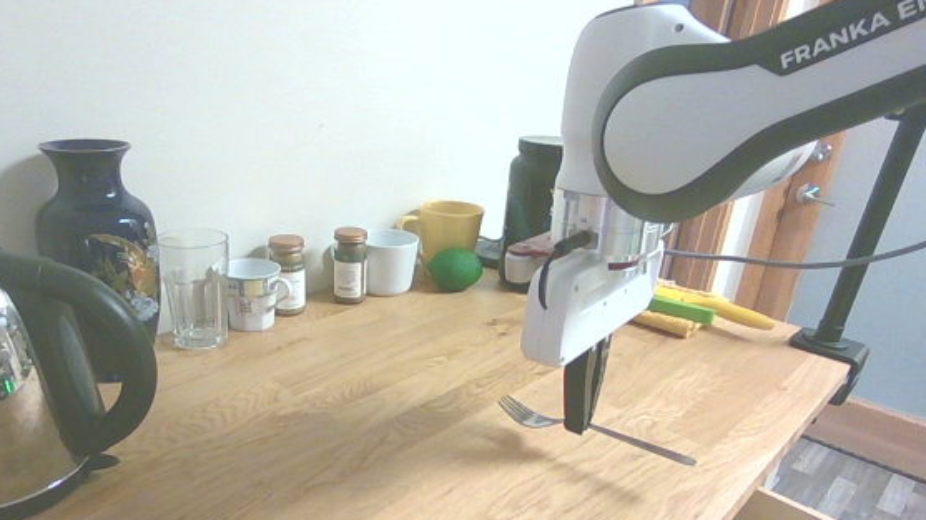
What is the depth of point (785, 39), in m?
0.325
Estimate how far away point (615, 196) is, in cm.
41.3
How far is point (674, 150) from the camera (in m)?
0.362
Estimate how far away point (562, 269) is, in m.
0.485
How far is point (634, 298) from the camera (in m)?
0.590
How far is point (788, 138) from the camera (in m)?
0.336
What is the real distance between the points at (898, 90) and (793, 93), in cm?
4.3
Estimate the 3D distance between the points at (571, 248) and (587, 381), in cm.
14.0
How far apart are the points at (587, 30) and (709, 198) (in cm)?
18.3
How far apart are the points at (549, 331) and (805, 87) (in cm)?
22.3
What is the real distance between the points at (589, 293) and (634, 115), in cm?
17.0
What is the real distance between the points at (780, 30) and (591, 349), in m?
0.285
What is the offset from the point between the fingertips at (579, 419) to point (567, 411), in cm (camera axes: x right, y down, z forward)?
-1.2, -0.8, -0.5
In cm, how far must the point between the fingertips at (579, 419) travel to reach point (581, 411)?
1.8
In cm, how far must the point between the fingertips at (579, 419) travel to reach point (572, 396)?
3.1
